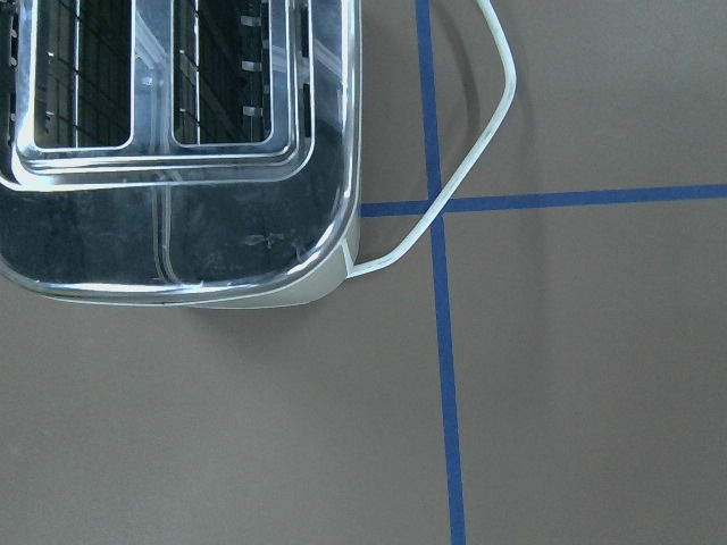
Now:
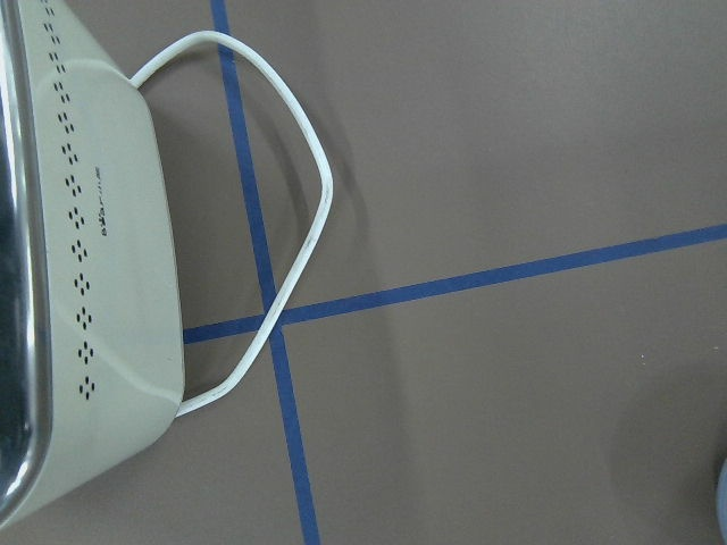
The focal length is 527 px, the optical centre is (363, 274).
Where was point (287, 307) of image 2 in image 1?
[453, 196]
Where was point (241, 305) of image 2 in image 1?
[407, 190]
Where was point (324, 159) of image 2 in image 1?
[510, 59]
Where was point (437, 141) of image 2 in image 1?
[610, 61]
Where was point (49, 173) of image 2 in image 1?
out of view
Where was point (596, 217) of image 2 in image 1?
out of view
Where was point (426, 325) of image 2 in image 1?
[578, 231]
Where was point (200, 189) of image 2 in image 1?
[382, 78]
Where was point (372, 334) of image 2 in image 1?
[525, 232]
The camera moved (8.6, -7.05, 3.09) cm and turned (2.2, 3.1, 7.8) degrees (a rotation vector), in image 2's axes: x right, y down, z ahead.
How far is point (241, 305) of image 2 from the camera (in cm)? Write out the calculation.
Match in image 1: (407, 190)
Lens distortion: small
With the camera's turn undone = (407, 190) rotated by (-2.2, -3.1, -7.8) degrees = (368, 208)
Disparity in x = 368 - 241 = 127 px
Pixels from centre = 368 - 363 = 5 px
Depth = (focal length · move right - pixels from centre · move ahead) / disparity = (527 · 8.6 - 5 · 3.09) / 127 = (4532.2 - 15.45) / 127 = 4516.75 / 127 = 35.6 cm
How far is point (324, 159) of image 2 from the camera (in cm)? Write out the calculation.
Match in image 1: (510, 59)
Lens distortion: small
With the camera's turn undone = (510, 59) rotated by (-2.2, -3.1, -7.8) degrees = (450, 69)
Disparity in x = 450 - 324 = 126 px
Pixels from centre = 450 - 363 = 87 px
Depth = (focal length · move right - pixels from centre · move ahead) / disparity = (527 · 8.6 - 87 · 3.09) / 126 = (4532.2 - 268.83) / 126 = 4263.37 / 126 = 33.8 cm
